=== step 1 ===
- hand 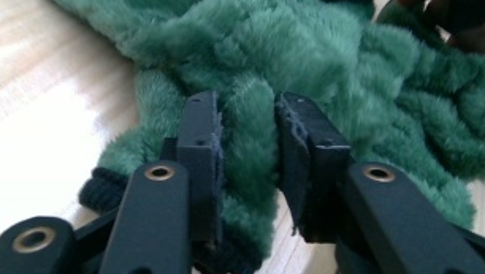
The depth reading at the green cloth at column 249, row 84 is 0.097 m.
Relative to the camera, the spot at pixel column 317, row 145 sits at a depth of 0.074 m.
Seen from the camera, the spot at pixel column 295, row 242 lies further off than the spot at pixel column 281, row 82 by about 0.027 m.
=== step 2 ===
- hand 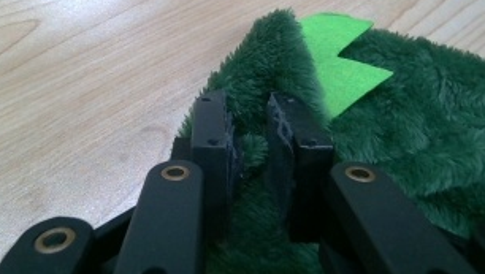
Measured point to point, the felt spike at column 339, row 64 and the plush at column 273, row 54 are 0.020 m apart.
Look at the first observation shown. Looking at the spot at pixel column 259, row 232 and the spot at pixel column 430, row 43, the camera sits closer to the spot at pixel column 259, row 232.
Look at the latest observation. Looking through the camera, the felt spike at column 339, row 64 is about 0.103 m away.
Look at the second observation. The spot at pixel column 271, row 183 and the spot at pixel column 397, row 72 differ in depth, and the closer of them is the spot at pixel column 271, row 183.
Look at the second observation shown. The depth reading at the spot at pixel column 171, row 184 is 0.065 m.
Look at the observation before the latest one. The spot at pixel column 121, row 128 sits 0.111 m from the camera.
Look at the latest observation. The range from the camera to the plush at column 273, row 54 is 0.100 m.
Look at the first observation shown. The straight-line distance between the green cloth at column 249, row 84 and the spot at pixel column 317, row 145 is 0.032 m.
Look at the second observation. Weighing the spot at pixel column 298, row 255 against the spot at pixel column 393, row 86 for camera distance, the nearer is the spot at pixel column 298, row 255.
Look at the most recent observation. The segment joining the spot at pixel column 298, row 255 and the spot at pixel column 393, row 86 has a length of 0.060 m.
